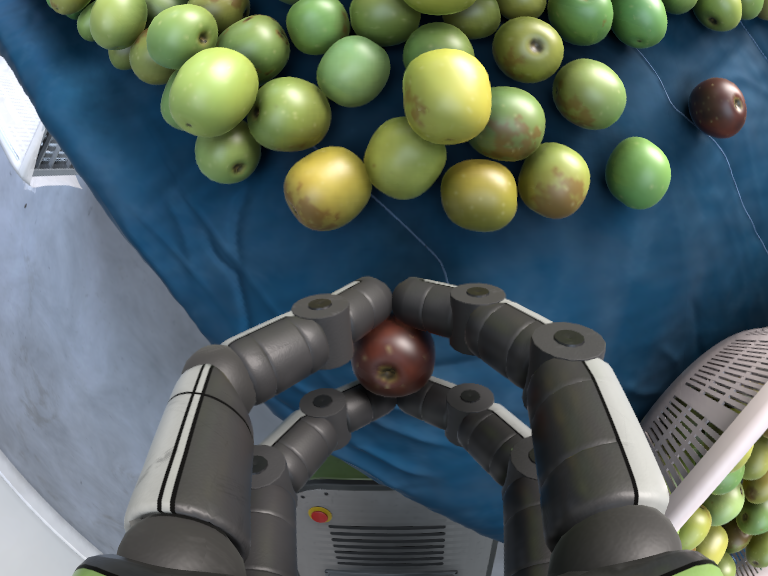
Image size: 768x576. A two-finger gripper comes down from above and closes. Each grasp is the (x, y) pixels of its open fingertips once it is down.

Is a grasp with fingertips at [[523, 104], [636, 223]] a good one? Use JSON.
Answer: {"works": false, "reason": "blocked"}

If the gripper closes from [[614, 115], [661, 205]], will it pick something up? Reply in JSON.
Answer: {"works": true}

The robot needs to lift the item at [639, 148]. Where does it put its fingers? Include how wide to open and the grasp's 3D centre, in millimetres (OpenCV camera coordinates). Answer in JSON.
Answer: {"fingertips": [[615, 115], [627, 229]], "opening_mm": 53, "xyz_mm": [109, -53, 147]}

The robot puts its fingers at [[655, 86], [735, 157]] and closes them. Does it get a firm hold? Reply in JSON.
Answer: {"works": true}

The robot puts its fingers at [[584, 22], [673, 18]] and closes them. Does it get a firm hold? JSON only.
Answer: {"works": false, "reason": "misses"}

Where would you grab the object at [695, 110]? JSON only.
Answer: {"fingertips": [[683, 151], [717, 74]]}

